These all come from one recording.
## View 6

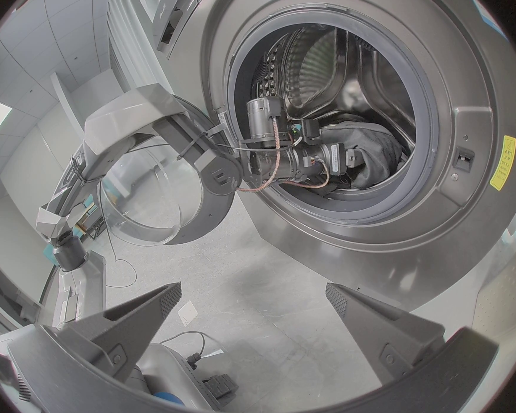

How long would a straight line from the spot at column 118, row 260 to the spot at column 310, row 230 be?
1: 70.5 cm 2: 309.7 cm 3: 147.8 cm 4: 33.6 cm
3: 147.8 cm
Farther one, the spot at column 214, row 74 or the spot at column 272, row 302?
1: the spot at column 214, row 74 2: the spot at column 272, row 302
2: the spot at column 272, row 302
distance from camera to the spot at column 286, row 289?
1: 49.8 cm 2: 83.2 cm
1: 49.8 cm
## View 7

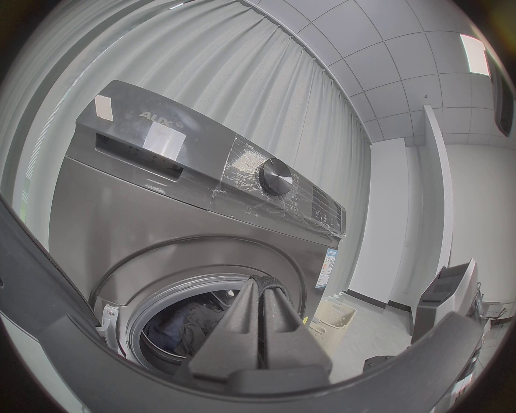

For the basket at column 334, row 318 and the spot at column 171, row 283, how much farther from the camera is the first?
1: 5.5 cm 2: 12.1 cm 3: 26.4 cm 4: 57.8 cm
4: 57.8 cm
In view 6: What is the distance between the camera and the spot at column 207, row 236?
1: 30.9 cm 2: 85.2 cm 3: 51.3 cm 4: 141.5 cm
2: 85.2 cm
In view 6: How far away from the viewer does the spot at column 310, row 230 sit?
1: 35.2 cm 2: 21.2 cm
1: 35.2 cm
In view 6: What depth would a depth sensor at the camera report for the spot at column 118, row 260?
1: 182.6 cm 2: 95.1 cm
2: 95.1 cm
